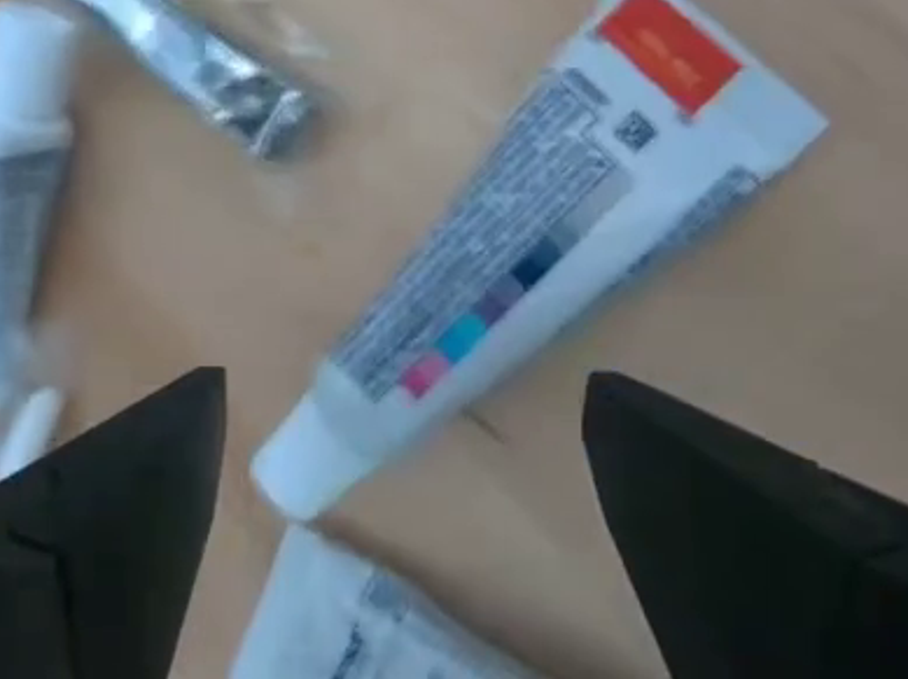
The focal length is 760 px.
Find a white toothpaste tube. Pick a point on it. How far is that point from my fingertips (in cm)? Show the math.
Where the fingertips would meet: pixel (422, 398), depth ≈ 10.9 cm
White toothpaste tube: pixel (659, 124), depth ≈ 11.5 cm
Ahead = object depth - fingertip depth = 11.5 - 10.9 = 0.6 cm
Right of the fingertips ≈ 3.6 cm
Down from the fingertips ≈ -4.0 cm
Distance = sqrt(ahead^2 + right^2 + down^2) = sqrt(0.6^2 + 3.6^2 + (-4.0)^2) = 5.4 cm
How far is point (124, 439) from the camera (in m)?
0.08
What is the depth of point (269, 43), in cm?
14.5
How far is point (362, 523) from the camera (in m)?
0.15
